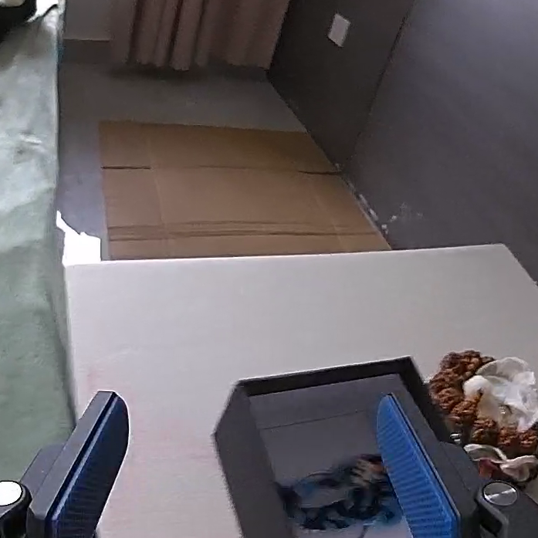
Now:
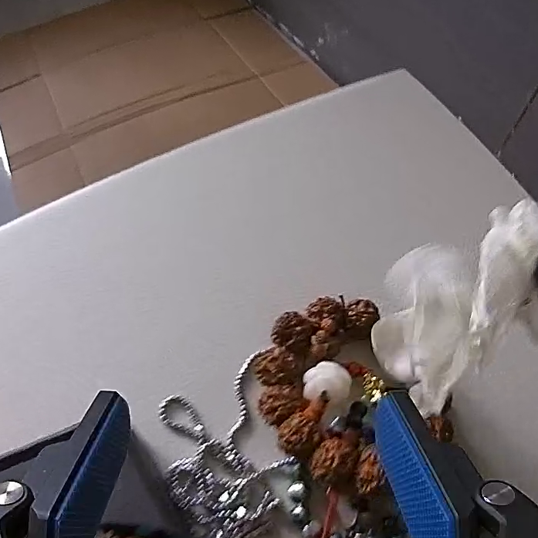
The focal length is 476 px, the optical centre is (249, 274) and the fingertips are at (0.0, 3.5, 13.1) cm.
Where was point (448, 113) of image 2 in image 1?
[527, 276]
